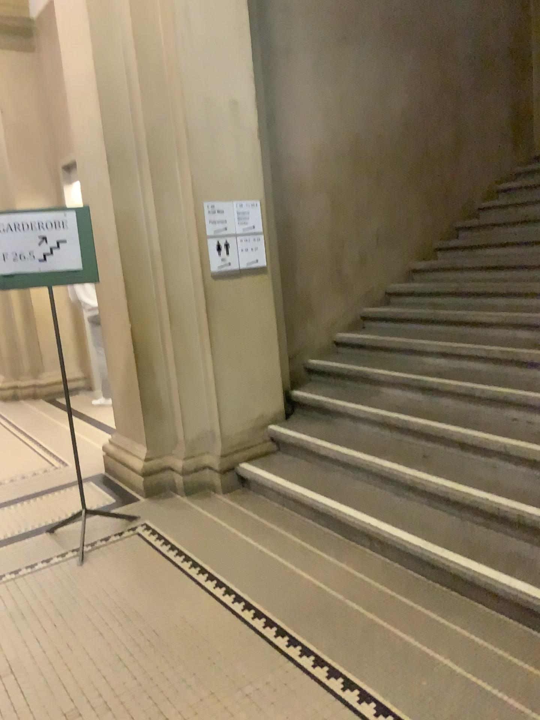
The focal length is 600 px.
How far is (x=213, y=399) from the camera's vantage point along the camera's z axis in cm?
391

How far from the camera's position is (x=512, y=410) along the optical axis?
3174mm

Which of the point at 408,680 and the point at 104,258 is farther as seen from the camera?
the point at 104,258

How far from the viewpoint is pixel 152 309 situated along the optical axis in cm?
383

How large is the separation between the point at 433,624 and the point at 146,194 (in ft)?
9.16

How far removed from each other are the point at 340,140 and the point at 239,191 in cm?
133

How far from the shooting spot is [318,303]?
469cm

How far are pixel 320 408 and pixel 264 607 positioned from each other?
1.77 m

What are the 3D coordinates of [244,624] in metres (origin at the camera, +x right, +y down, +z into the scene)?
(-0.11, 1.09, 2.46)

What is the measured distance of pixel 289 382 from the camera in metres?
4.48

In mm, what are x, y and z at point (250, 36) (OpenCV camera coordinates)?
(-137, -2125, 3977)

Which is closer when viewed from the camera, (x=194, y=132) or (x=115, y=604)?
(x=115, y=604)

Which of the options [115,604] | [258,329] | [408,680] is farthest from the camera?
[258,329]

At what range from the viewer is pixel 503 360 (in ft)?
11.7

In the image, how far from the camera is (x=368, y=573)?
108 inches

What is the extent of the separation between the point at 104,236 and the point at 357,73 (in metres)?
2.48

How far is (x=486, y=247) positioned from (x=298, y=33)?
87.0 inches

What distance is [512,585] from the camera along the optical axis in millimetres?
2297

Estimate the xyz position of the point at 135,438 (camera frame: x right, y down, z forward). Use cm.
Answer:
(-91, 54, 404)

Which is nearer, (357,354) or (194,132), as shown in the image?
(194,132)

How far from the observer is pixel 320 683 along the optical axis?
2078 millimetres

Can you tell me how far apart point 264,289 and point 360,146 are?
1.64 meters

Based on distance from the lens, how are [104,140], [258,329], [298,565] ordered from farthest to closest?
[258,329] → [104,140] → [298,565]
